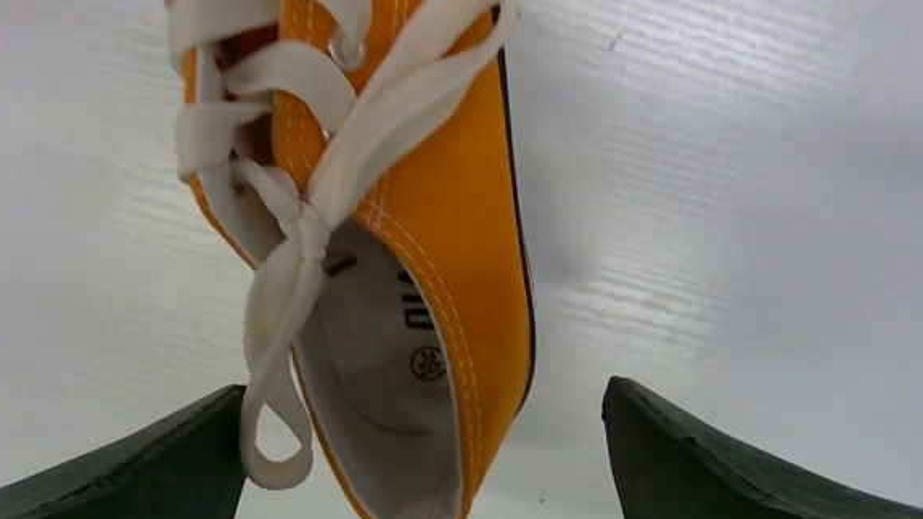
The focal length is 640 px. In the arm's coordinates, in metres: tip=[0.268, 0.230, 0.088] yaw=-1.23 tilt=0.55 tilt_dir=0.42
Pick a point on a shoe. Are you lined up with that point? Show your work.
Shoe: at (344, 140)
Going straight down, the gripper lands at: (443, 311)
Error right in the picture ≈ -0.013 m
Error up in the picture ≈ 0.058 m
Picture right, in the arm's axes = (cos(yaw), sin(yaw)) = (cos(-1.23), sin(-1.23)) = (0.334, -0.942)
Picture up, in the arm's axes = (-sin(yaw), cos(yaw)) = (0.942, 0.334)
Move = error right · picture right + error up · picture up = -0.013 · (0.334, -0.942) + 0.058 · (0.942, 0.334) = (0.050, 0.032) m
Goal = tip + move = (0.268, 0.230) + (0.050, 0.032) = (0.318, 0.262) m
Distance to move = √(0.050² + 0.032²) = 0.059 m
Lined up (within 0.02 m)? 0.059 ≥ 0.02, so no
